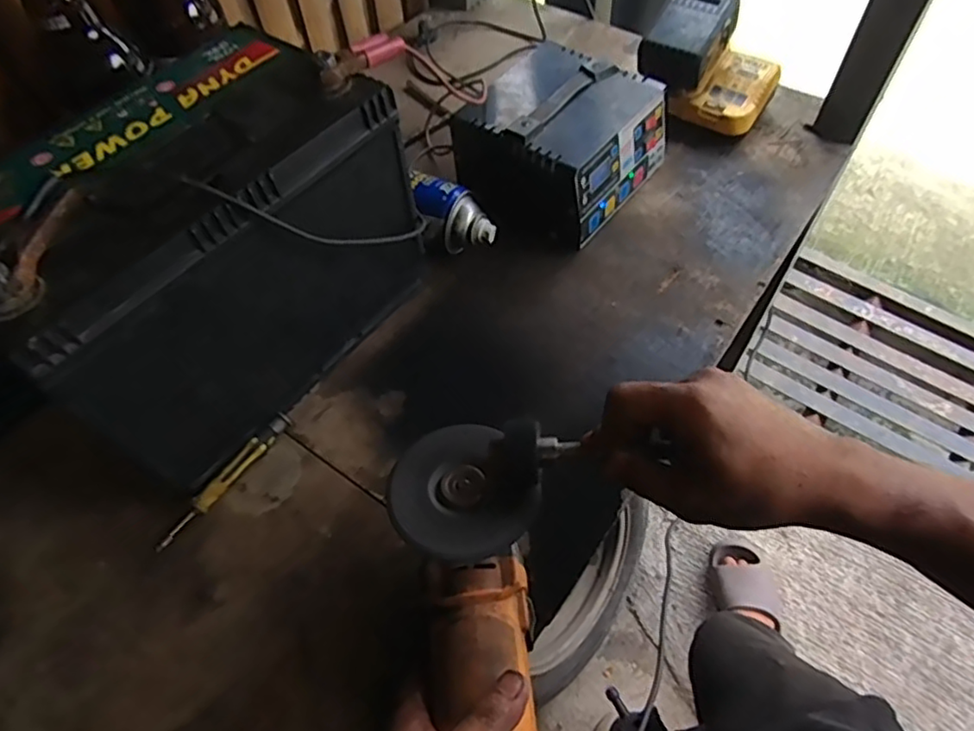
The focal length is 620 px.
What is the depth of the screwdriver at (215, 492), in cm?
49.4
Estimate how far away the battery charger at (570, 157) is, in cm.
64.5
